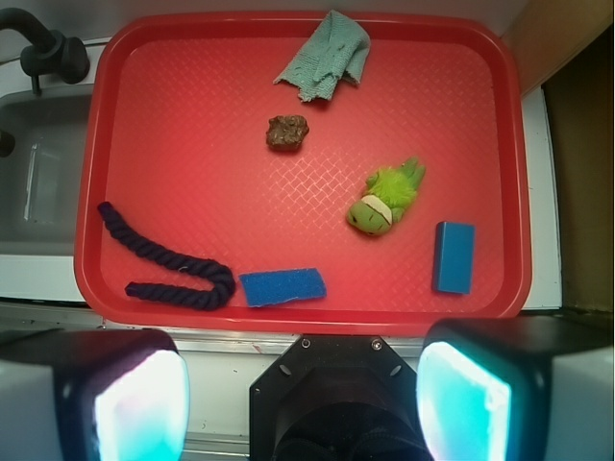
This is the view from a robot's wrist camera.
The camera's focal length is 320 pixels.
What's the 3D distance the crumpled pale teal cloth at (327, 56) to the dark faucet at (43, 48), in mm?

274 millimetres.

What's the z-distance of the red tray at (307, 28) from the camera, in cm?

30.3 centimetres.

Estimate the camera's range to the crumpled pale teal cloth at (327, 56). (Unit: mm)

291 millimetres.

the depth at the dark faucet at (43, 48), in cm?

27.7 centimetres.

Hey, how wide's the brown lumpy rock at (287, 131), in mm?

37 millimetres.

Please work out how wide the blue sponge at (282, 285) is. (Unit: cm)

2.7 centimetres.

